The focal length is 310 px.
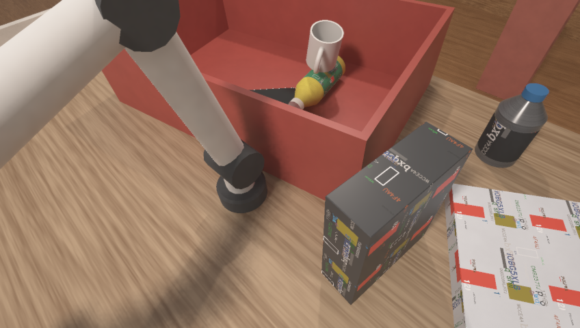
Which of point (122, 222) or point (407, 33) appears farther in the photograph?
point (407, 33)

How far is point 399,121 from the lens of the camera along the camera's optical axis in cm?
55.5

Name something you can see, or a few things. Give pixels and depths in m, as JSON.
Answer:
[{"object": "bottle", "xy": [513, 127], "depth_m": 0.491}, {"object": "box", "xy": [387, 208], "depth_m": 0.290}, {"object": "mug", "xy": [323, 48], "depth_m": 0.606}]

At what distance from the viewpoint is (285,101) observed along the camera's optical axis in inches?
27.14

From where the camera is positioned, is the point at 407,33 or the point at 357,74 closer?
the point at 407,33

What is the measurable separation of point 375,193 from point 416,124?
0.393 metres

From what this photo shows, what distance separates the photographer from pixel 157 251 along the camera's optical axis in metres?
0.488

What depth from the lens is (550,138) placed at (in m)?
0.592

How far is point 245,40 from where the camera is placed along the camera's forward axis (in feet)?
2.909

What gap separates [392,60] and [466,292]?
1.684 ft

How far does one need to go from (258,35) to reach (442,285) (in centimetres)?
76.4

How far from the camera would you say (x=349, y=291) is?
15.49 inches

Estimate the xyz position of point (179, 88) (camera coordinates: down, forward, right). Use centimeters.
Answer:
(-7.7, 31.9, -11.2)

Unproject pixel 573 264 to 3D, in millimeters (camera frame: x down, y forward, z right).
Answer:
(129, 402, 362)

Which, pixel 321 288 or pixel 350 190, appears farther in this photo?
pixel 321 288

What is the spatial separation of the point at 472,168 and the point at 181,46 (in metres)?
0.511

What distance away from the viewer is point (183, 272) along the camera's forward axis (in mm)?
463

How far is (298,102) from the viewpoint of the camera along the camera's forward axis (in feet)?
2.068
